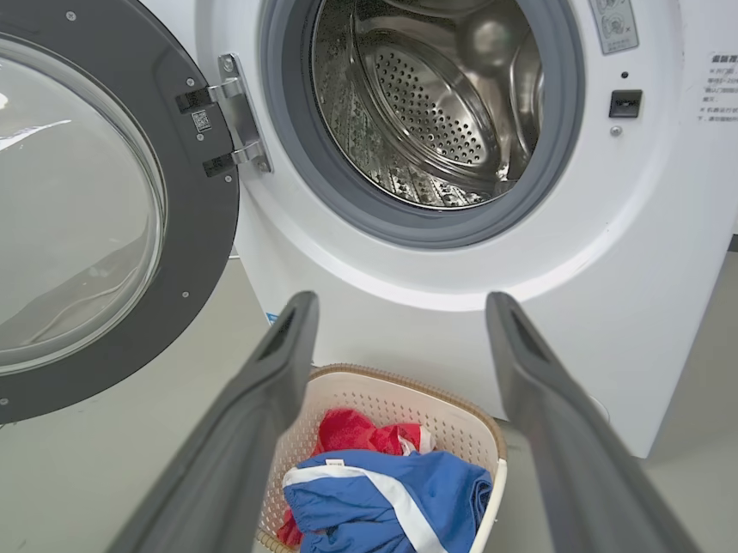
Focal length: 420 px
**Question:** Looking at this photo, what's the depth of the spot at pixel (217,470) in m? Answer in JSON.
**Answer:** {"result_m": 0.068}

**Question:** Looking at this photo, what's the depth of the spot at pixel (588,252) in m? Answer in JSON.
**Answer:** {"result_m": 0.413}

**Question:** Looking at this photo, what's the depth of the spot at pixel (526,276) in m? Answer in JSON.
**Answer:** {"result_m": 0.471}

**Question:** Looking at this photo, what's the depth of the spot at pixel (41,359) in m? Answer in JSON.
**Answer:** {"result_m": 0.461}

**Question:** Looking at this photo, what's the depth of the spot at pixel (306,245) in m? Answer in JSON.
**Answer:** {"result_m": 0.603}

**Question:** Looking at this photo, what's the depth of the spot at pixel (57,341) in m? Answer in JSON.
**Answer:** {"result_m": 0.466}

**Question:** What's the distance from my viewpoint to the spot at pixel (289,233) in m? Answer in JSON.
**Answer:** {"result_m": 0.601}

